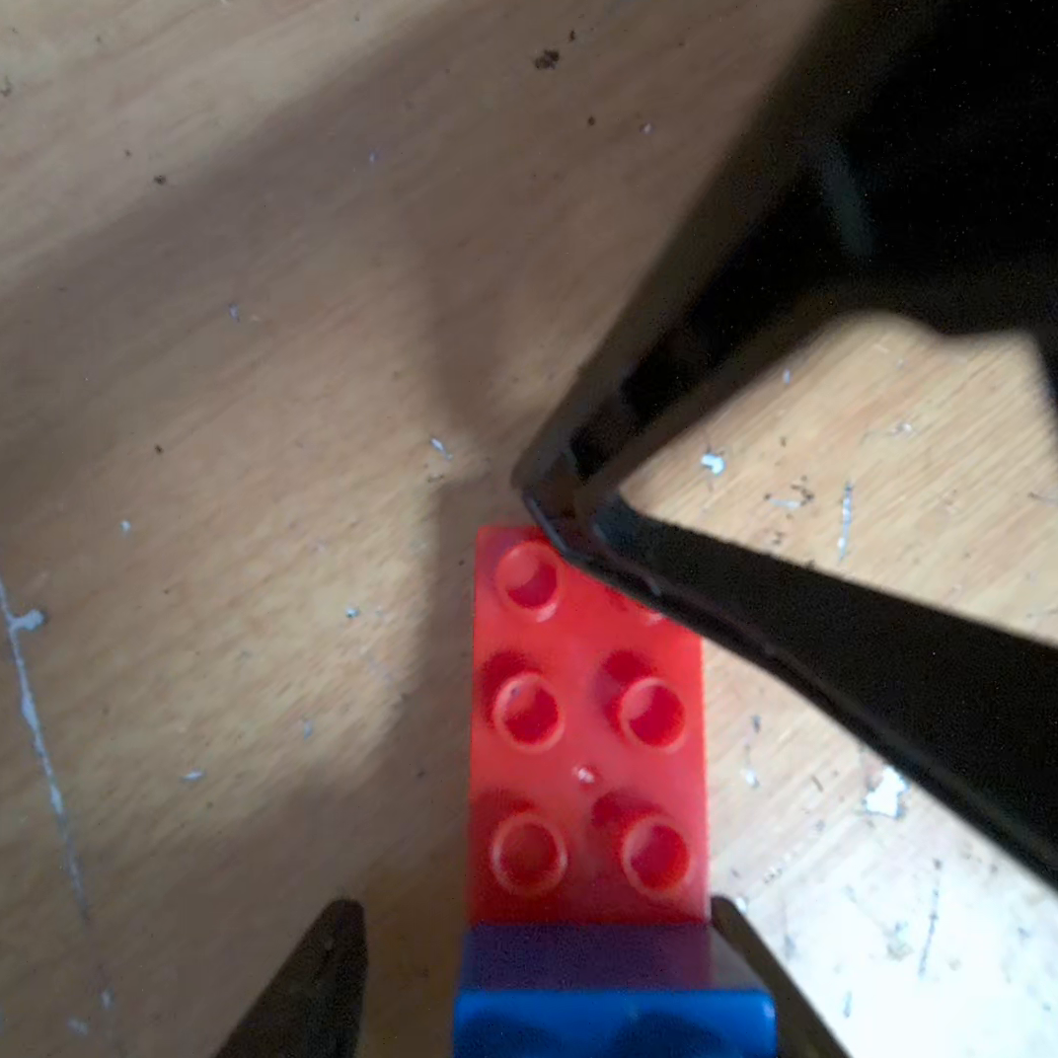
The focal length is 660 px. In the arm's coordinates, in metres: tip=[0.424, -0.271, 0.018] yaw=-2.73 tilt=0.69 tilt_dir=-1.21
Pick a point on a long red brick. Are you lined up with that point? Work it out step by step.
Long red brick: pixel (585, 734)
Where the gripper would land, going straight down: (515, 929)
Offset right in the picture ≈ 0.009 m
Offset up in the picture ≈ 0.026 m
Picture right, in the arm's axes = (cos(yaw), sin(yaw)) = (cos(-2.73), sin(-2.73)) = (-0.916, -0.400)
Picture up, in the arm's axes = (-sin(yaw), cos(yaw)) = (0.400, -0.916)
Move = offset right × picture right + offset up × picture up = 0.009 × (-0.916, -0.400) + 0.026 × (0.400, -0.916) = (0.002, -0.027) m
Goal = tip + move = (0.424, -0.271) + (0.002, -0.027) = (0.426, -0.298) m
Length of the move = √(0.002² + (-0.027)²) = 0.027 m
Lined up (within 0.02 m)? 0.027 ≥ 0.02, so no
